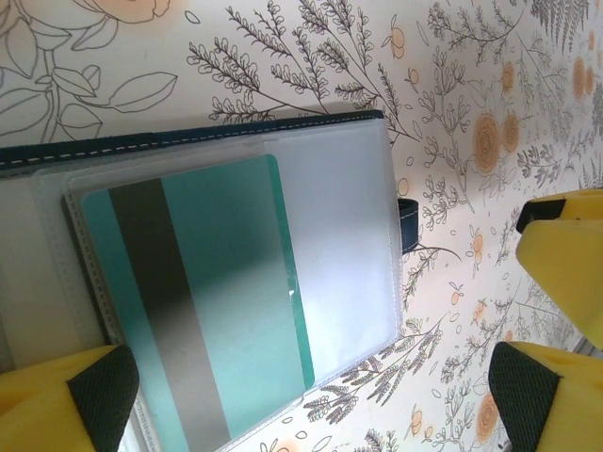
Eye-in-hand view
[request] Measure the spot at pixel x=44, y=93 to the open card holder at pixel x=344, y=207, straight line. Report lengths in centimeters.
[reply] 9.7 cm
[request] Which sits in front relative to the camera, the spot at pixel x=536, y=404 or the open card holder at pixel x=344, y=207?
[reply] the spot at pixel x=536, y=404
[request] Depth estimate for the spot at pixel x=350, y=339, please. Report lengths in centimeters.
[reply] 14.9 cm
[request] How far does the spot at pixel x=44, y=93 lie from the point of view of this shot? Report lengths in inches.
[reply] 3.4 in
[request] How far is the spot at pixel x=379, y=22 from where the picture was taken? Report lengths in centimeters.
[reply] 16.1 cm
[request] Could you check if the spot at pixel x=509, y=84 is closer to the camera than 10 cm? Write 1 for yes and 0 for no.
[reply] 0
